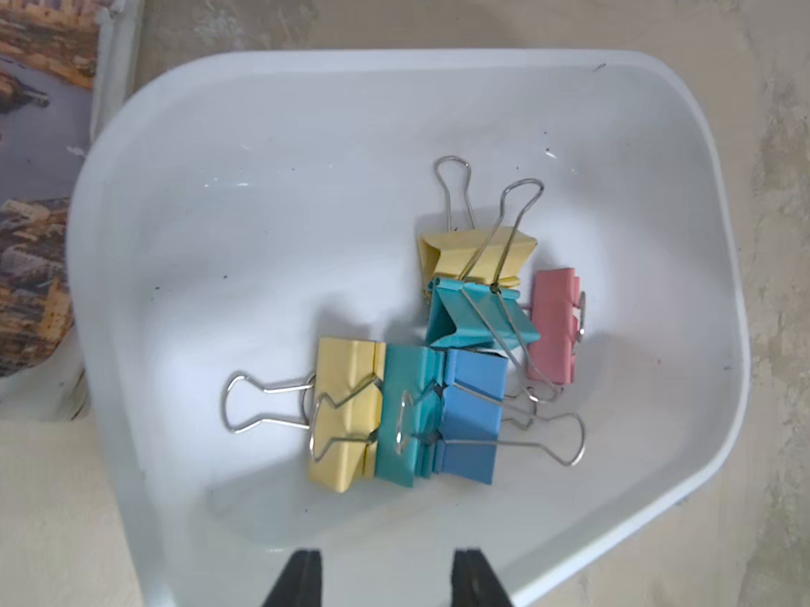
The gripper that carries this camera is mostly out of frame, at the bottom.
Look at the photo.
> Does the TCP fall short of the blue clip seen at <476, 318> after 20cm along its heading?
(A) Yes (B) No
(B) No
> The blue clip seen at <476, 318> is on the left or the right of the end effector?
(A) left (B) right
(B) right
